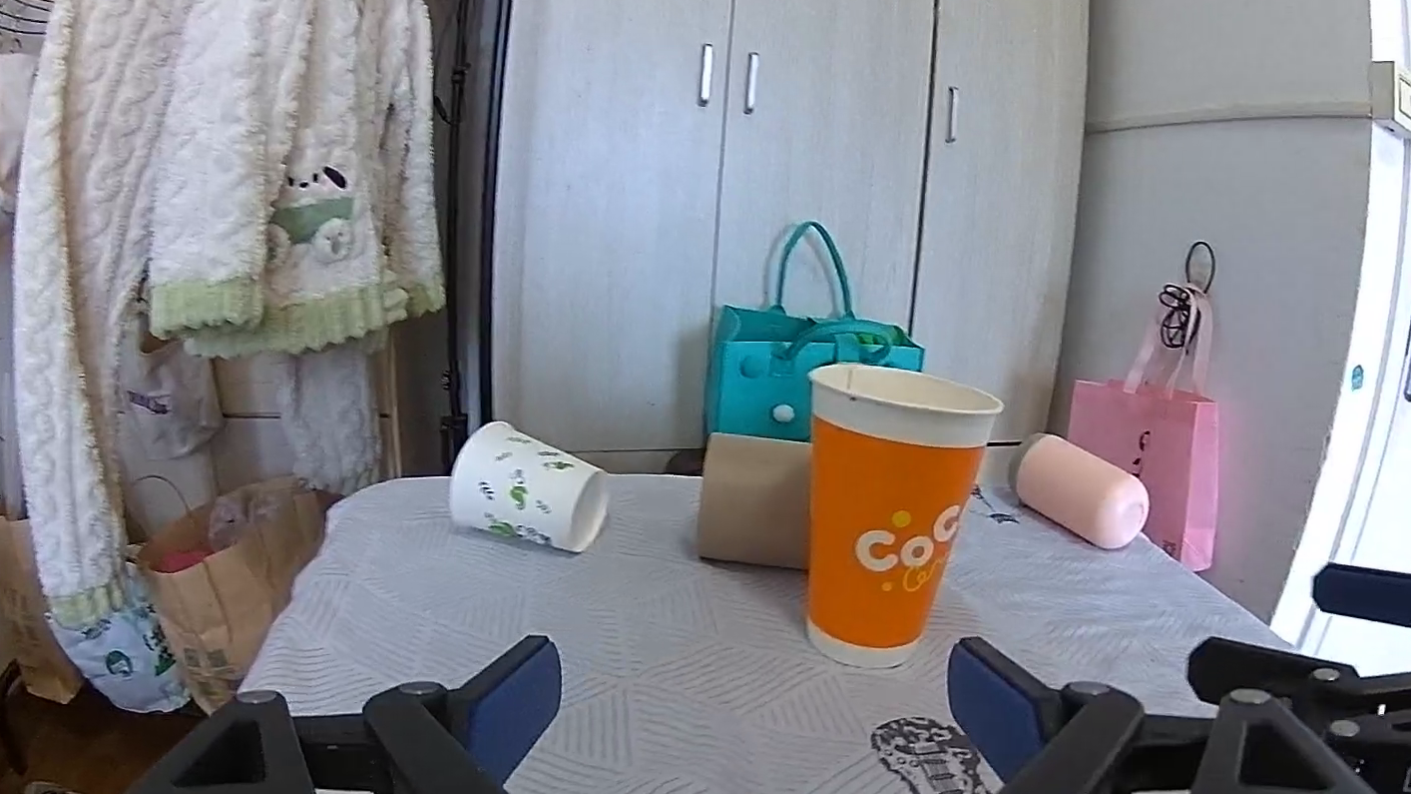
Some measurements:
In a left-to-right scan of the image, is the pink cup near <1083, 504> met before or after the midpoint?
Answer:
After.
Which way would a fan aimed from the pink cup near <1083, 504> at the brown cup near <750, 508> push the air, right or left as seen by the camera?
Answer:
Left.
